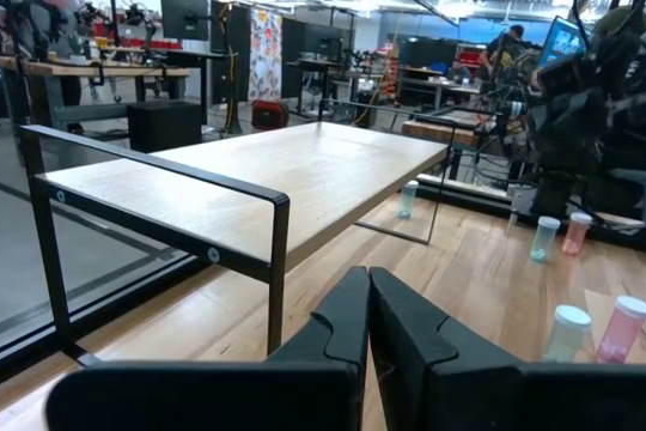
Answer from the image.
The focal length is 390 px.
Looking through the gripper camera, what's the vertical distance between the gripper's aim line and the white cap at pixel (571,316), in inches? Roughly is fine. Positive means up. -5
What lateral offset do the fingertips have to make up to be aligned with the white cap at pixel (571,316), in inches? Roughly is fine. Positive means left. -7
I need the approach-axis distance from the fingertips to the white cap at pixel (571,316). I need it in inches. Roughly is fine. 7
